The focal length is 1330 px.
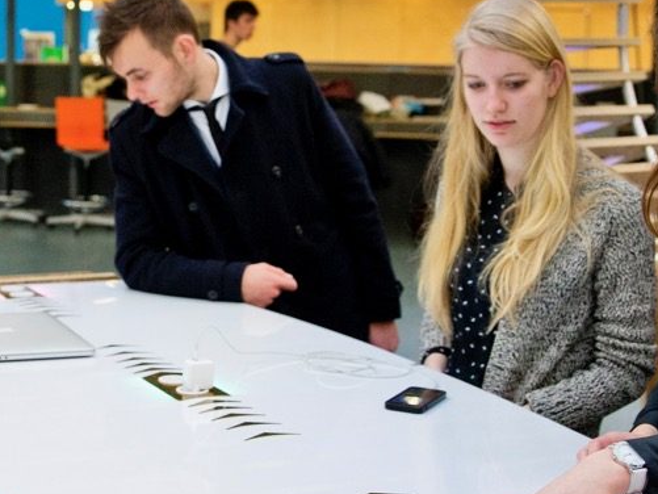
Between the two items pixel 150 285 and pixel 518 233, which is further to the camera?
pixel 150 285

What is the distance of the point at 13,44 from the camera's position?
503 inches

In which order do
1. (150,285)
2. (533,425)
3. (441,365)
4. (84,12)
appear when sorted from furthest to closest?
(84,12)
(150,285)
(441,365)
(533,425)

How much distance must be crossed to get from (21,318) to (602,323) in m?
1.33

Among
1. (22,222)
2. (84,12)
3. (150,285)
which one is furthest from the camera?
(84,12)

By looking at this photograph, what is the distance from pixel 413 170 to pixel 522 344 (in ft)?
34.3

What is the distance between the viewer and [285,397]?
2.47 m

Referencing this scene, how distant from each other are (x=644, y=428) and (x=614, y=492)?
566 millimetres

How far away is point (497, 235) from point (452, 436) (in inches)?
23.7

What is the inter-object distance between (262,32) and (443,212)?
13.9 metres

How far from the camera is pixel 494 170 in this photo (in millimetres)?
2719

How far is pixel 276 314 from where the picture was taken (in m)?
3.31

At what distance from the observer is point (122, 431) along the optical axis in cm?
220

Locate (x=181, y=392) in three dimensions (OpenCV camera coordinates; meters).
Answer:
(-0.28, 0.27, 2.47)

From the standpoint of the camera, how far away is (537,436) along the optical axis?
2.22 meters

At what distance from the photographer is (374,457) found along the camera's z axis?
2088 millimetres

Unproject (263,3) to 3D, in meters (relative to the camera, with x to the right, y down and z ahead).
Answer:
(-0.82, -2.99, 16.52)

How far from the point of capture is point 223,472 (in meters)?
1.99

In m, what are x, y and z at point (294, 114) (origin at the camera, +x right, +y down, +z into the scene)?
(-0.09, -0.34, 3.51)

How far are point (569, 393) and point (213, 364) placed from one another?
2.17 feet

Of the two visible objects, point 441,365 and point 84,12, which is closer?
point 441,365

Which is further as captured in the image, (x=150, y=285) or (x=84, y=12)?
(x=84, y=12)

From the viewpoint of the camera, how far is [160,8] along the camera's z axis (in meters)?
3.27
